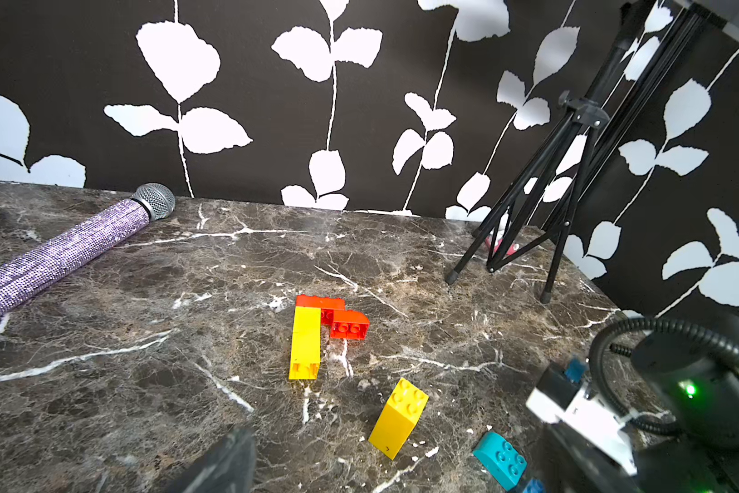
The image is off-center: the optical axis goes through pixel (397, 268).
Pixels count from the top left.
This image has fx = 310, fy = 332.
1. Provide the 3D position vector of the microphone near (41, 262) in the camera's frame, axes x right, y down, z forward, in mm.
(-380, -2, 330)
